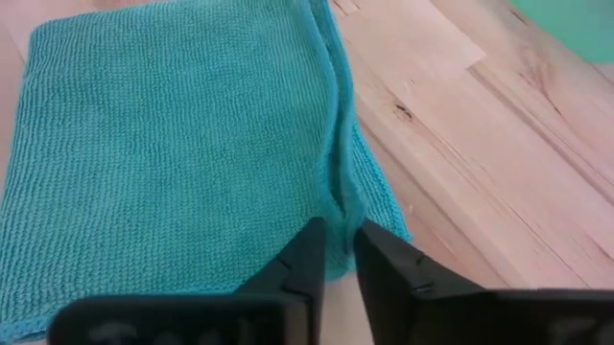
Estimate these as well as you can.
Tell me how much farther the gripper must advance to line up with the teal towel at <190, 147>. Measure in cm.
Approximately 3.6 centimeters.
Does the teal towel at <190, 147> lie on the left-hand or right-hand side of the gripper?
Should be left.
